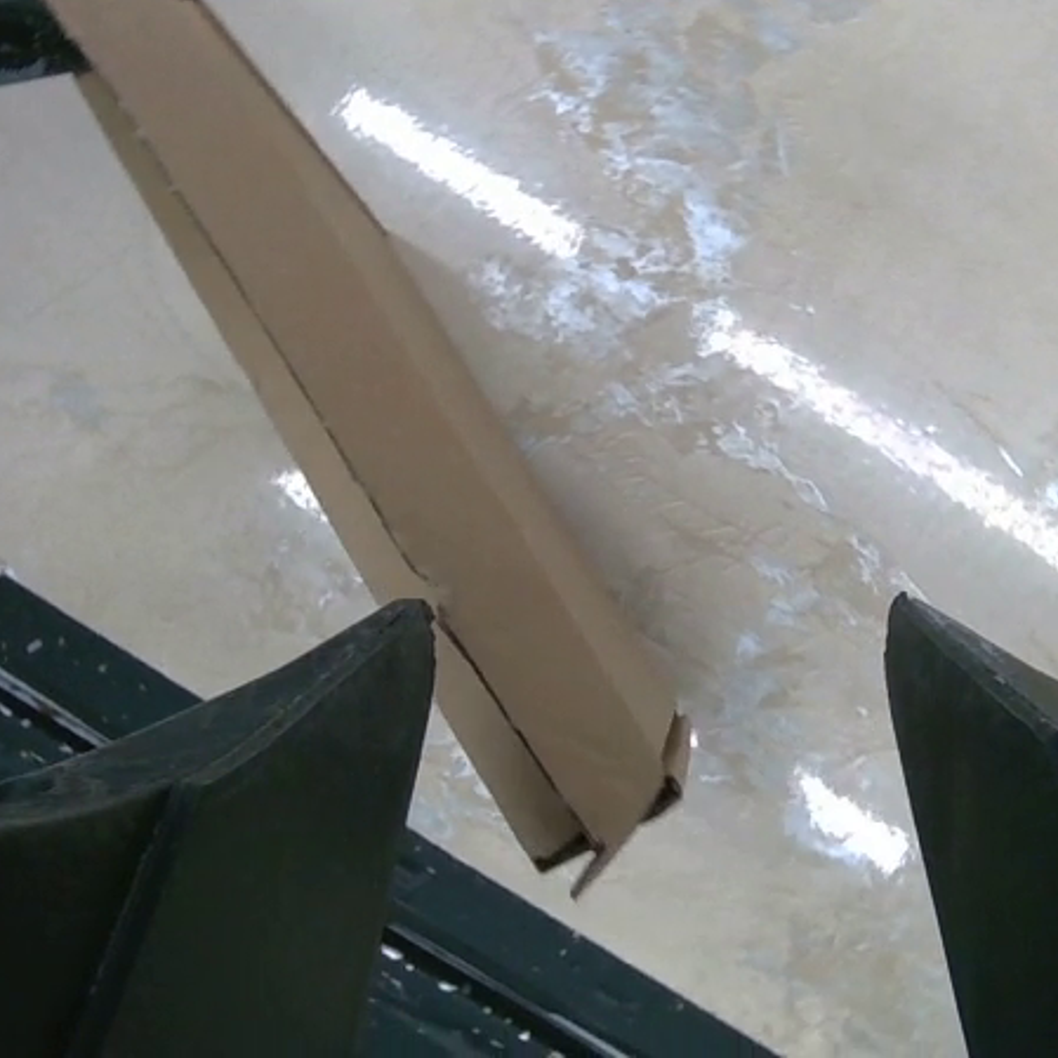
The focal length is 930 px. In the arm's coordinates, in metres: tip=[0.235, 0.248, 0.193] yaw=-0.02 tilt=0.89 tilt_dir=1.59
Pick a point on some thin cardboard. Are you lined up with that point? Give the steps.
Thin cardboard: at (229, 163)
Going straight down, the gripper lands at: (687, 565)
Error right in the picture ≈ -0.089 m
Error up in the picture ≈ 0.088 m
Picture right, in the arm's axes = (cos(yaw), sin(yaw)) = (cos(-0.02), sin(-0.02)) = (1.000, -0.020)
Picture up, in the arm's axes = (-sin(yaw), cos(yaw)) = (0.020, 1.000)
Move = error right * picture right + error up * picture up = -0.089 * (1.000, -0.020) + 0.088 * (0.020, 1.000) = (-0.087, 0.090) m
Target = tip + move = (0.235, 0.248) + (-0.087, 0.090) = (0.148, 0.338) m
Distance to move = sqrt((-0.087)^2 + 0.090^2) = 0.125 m
Lined up (within 0.02 m)? 0.125 >= 0.02, so no
